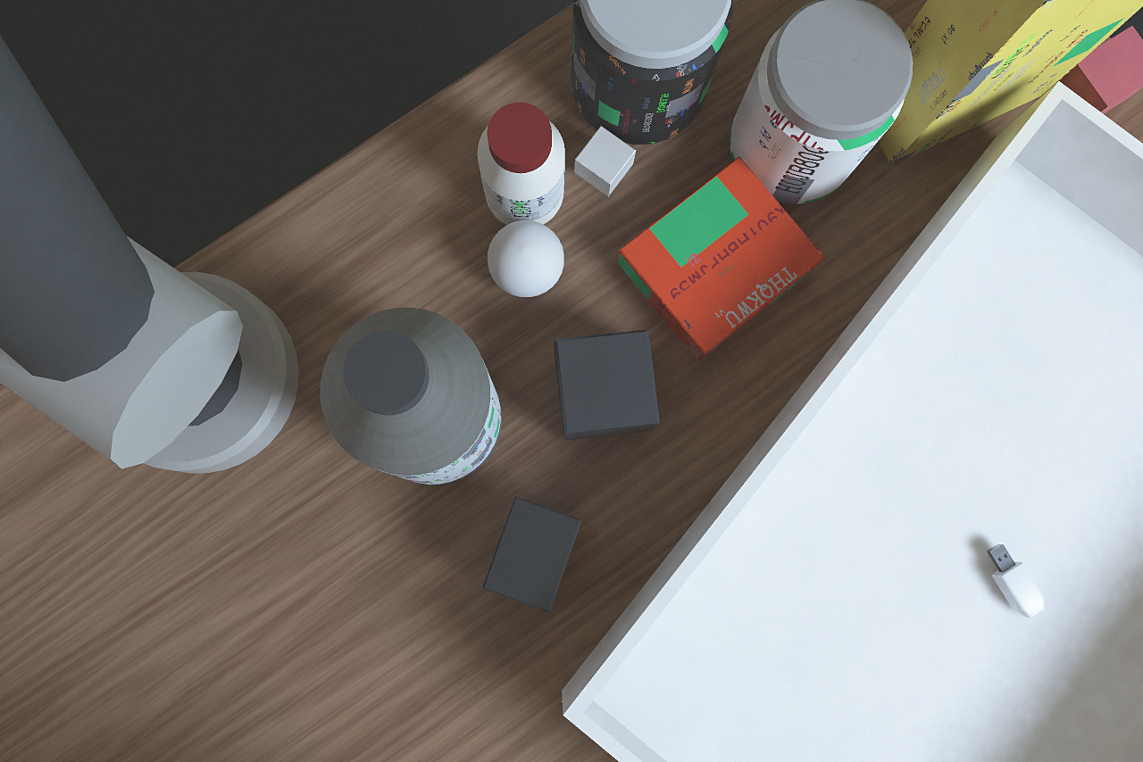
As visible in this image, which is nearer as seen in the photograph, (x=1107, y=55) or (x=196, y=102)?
(x=1107, y=55)

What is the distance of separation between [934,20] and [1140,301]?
0.210 meters

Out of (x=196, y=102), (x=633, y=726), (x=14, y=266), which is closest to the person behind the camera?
(x=14, y=266)

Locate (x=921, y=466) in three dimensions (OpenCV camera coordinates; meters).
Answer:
(0.183, 0.045, 0.575)

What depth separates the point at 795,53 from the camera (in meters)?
0.492

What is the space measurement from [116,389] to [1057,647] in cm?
46.6

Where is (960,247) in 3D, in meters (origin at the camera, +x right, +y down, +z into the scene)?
(0.209, -0.072, 0.591)

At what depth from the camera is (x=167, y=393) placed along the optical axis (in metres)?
0.431

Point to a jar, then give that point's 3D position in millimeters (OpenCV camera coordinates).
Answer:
[821, 97], at (112, -126, 490)

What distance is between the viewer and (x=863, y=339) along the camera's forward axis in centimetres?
51.0

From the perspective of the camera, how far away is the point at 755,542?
1.865 ft

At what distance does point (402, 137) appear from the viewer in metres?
0.598

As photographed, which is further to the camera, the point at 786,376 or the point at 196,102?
the point at 196,102

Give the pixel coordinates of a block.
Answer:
(531, 554)

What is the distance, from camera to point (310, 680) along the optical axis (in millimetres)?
559

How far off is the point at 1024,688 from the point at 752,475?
0.197m

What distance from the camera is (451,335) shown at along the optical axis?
449mm

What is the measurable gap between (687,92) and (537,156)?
3.38 inches

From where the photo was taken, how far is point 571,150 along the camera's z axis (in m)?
0.598
